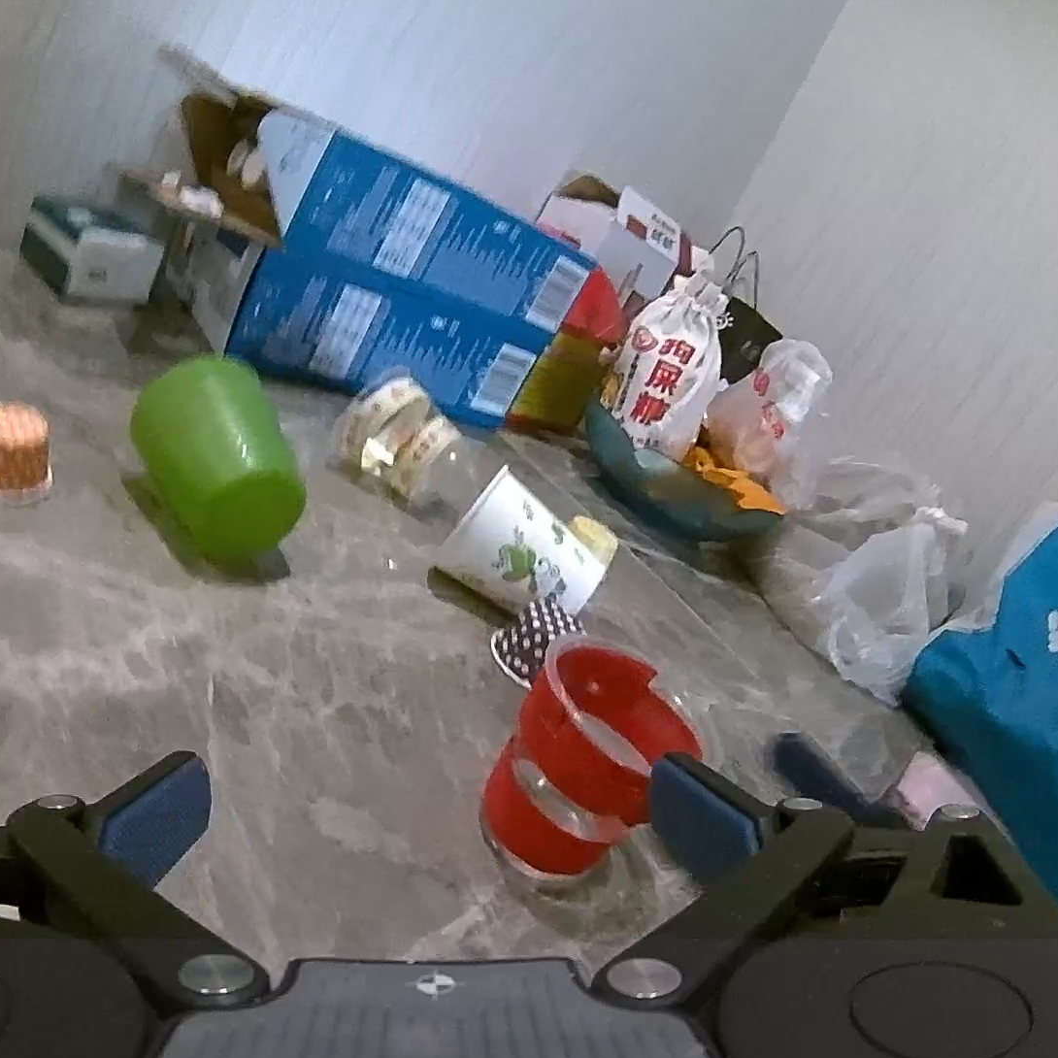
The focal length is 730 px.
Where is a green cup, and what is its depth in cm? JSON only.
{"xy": [220, 459], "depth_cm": 30.8}
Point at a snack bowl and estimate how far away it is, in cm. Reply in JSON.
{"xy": [671, 478], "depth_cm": 64.6}
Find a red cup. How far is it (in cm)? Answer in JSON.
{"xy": [579, 759], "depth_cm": 22.7}
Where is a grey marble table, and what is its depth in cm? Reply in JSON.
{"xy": [41, 642], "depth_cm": 24.0}
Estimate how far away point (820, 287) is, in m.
0.966
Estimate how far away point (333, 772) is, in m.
0.260
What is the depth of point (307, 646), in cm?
31.2
